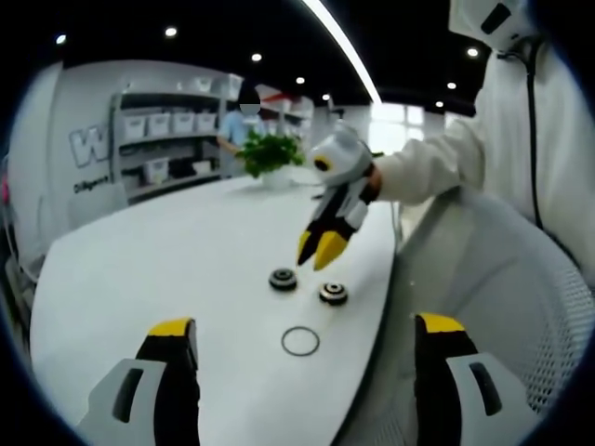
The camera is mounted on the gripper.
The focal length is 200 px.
### Camera distance of point <424, 239>?
Options: 318 mm | 629 mm | 447 mm
318 mm

### Quick one: depth of point <471, 212>?
Options: 108 mm | 209 mm
209 mm

### From the camera, how far is point <431, 95>?
Options: 2940 mm | 5344 mm
2940 mm

### Depth estimate for point <157, 133>, please.
Options: 662 mm | 1011 mm | 1545 mm
1545 mm

### Is point <296, 216> further away from the camera than point <204, 127>?
Options: No | Yes
No

### Give the depth of point <306, 395> relative to the camera.
Options: 41 mm | 76 mm | 140 mm
140 mm

